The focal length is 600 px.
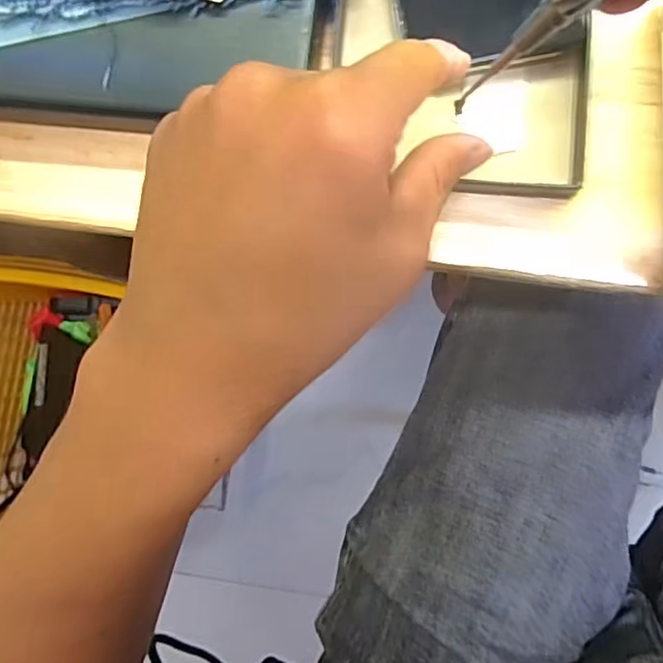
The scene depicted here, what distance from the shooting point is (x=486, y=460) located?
0.341m

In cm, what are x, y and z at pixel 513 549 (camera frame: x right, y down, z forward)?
(10.1, 11.6, 34.2)

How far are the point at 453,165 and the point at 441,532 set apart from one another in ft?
0.780

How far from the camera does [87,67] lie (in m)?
0.225

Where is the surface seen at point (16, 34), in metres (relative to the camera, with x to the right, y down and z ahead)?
(-0.122, -0.116, 0.227)

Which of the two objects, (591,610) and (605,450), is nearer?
(605,450)

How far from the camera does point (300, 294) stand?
0.145 meters

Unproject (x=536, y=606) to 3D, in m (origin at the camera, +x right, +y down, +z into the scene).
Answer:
(0.116, 0.150, 0.352)

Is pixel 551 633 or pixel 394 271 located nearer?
pixel 394 271

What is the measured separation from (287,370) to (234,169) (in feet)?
0.167

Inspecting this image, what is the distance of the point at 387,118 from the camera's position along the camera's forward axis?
0.136m

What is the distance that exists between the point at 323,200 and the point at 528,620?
1.008 ft

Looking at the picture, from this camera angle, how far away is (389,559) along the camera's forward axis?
1.228 ft

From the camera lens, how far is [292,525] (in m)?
0.850

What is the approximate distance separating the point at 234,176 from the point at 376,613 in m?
0.316

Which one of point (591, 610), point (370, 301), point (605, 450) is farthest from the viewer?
point (591, 610)

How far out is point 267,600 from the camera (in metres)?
0.786

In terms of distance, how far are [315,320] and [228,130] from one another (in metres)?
0.050

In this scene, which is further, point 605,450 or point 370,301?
point 605,450

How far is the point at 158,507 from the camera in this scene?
16.3 centimetres

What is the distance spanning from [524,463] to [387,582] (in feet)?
0.356

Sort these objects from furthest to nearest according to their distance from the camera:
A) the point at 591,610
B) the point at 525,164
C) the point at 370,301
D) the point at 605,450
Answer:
the point at 591,610 → the point at 605,450 → the point at 525,164 → the point at 370,301

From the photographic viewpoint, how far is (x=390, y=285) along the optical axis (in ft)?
0.544
